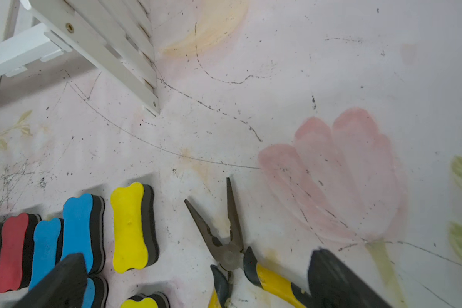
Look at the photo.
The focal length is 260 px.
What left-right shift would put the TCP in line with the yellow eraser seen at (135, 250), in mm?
Approximately 54 millimeters to the left.
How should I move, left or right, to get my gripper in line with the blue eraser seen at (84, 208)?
Hmm, left.
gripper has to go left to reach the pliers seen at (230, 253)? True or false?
False.
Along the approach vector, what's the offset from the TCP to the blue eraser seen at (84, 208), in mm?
Close to 136 millimeters.
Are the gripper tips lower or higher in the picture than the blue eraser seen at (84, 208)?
The gripper tips are lower in the picture.
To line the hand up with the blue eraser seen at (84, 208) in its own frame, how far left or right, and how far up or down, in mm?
Shift 115 millimeters to the left and 109 millimeters down.
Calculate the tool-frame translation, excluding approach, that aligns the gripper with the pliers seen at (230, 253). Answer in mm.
To line the gripper up with the pliers seen at (230, 253) in its own frame, it should move 28 millimeters to the right and 97 millimeters down.
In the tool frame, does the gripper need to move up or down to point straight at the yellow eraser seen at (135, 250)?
It's down in the gripper's frame.
